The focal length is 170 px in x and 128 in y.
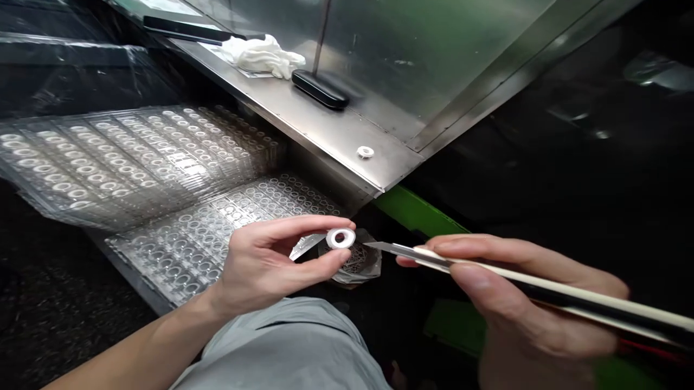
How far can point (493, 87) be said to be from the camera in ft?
0.649

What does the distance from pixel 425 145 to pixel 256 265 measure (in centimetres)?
31.8

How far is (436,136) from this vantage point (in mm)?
270

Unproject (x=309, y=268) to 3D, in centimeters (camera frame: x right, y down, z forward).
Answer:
(-2.6, 7.1, 12.6)

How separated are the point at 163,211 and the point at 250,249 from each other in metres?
0.510

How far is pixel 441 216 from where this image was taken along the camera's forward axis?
54.3 centimetres

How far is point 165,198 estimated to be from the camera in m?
0.400

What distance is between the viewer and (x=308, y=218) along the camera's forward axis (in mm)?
137

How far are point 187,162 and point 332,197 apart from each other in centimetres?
41.1

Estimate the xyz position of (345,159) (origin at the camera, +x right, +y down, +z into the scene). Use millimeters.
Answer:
(1, -71, 246)

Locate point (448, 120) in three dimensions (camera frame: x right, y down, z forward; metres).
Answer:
(0.152, -0.147, 0.249)

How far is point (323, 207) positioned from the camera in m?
0.605

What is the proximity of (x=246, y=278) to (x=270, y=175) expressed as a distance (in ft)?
1.812

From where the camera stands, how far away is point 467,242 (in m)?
0.099

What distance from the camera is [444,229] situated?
0.568 m

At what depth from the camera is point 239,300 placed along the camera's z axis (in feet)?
0.399

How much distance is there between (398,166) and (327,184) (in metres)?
0.355

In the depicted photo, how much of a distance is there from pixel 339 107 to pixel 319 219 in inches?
12.07
